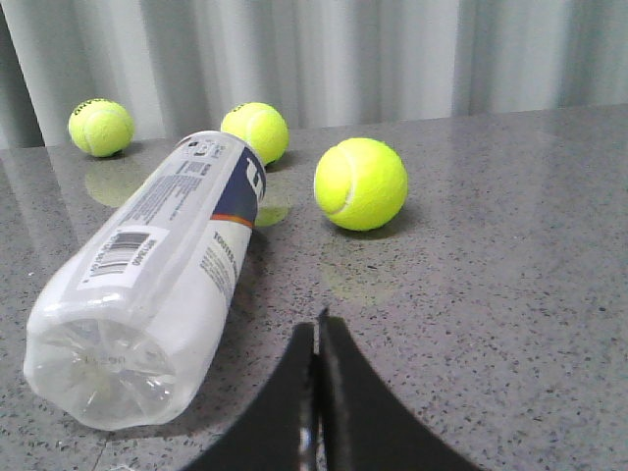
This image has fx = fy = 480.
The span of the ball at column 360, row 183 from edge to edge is 6.5cm.
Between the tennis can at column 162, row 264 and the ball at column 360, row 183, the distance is 16.0cm.
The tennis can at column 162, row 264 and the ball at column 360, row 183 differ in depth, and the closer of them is the tennis can.
